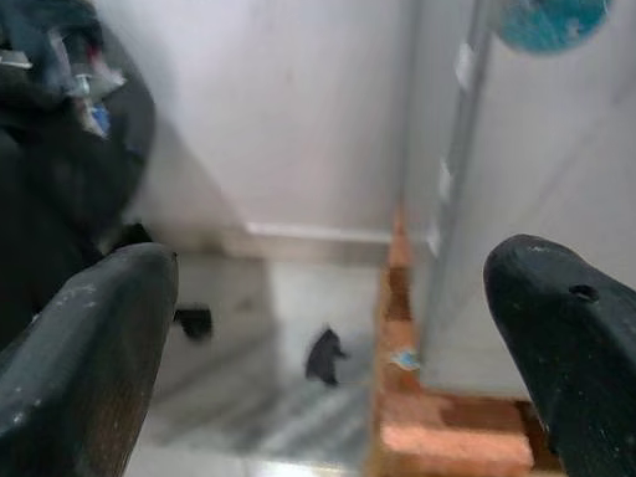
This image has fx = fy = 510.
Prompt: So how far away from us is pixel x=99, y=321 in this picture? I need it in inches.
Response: 2.6 in.

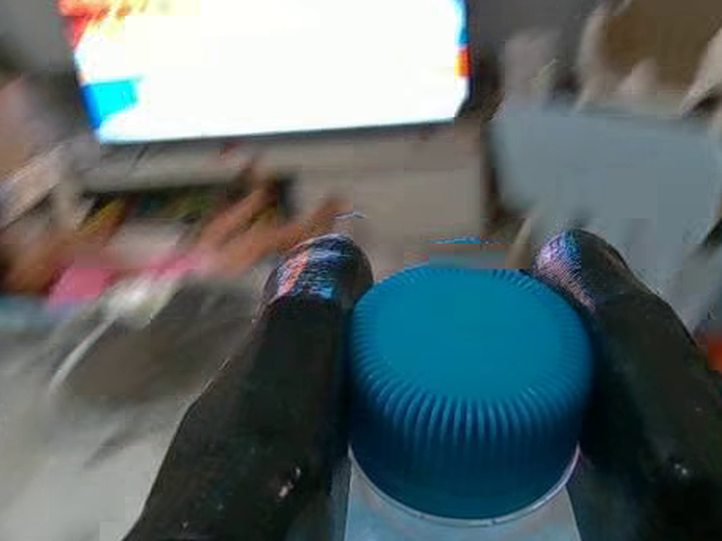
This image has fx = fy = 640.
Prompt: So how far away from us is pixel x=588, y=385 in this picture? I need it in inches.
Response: 2.8 in.

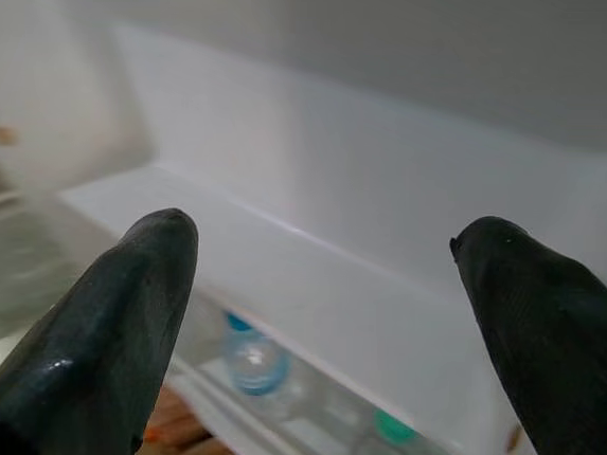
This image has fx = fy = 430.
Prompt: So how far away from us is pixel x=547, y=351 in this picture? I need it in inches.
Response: 2.8 in.

